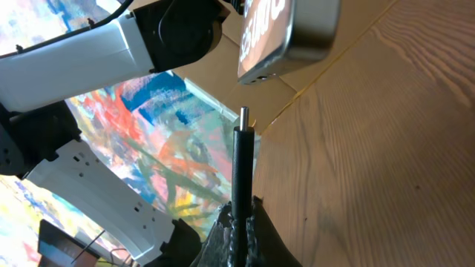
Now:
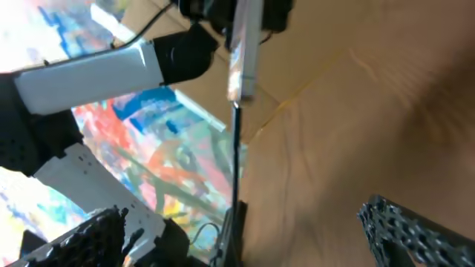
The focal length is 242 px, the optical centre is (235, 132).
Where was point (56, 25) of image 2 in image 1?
[61, 12]
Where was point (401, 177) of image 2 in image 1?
[452, 176]
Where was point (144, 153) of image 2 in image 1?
[154, 144]
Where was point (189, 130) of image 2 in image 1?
[200, 121]
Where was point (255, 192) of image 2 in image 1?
[271, 186]
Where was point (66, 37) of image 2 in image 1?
[71, 25]
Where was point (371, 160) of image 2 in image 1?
[409, 154]
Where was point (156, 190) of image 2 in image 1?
[168, 181]
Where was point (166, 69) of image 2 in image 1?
moved
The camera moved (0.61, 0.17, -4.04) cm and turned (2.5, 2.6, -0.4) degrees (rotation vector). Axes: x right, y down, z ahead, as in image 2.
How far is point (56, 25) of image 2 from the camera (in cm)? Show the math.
In image 1: (61, 12)
Lens distortion: small
With the camera's turn undone = (61, 12) rotated by (-2.5, -2.6, 0.4) degrees = (49, 20)
Disparity in x = 49 - 56 = -7 px, too small to triangulate
Depth by eye ≈ 82.2 cm
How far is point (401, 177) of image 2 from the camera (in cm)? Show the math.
In image 1: (452, 176)
Lens distortion: small
With the camera's turn undone = (452, 176) rotated by (-2.5, -2.6, 0.4) degrees = (434, 187)
Disparity in x = 434 - 401 = 33 px
Pixels from centre = 434 - 235 = 199 px
Depth = (focal length · move right - pixels from centre · move ahead) / disparity = (242 · 0.61 - 199 · (-4.04)) / 33 = (147.62 - (-803.96)) / 33 = 951.58 / 33 = 28.8 cm
